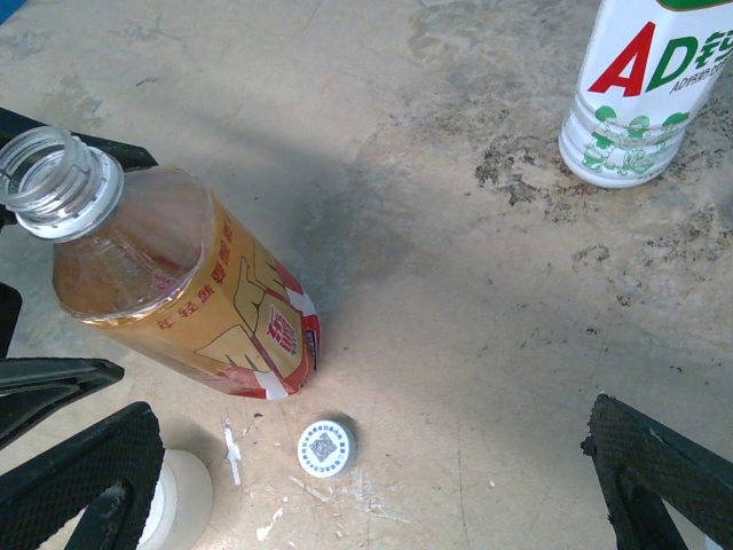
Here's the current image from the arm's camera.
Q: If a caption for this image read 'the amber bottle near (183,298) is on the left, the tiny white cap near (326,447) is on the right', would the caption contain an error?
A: no
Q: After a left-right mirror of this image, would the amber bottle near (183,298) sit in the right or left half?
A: right
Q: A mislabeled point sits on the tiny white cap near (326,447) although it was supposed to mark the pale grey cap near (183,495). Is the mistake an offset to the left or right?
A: right
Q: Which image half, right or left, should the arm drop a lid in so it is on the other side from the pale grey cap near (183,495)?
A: right
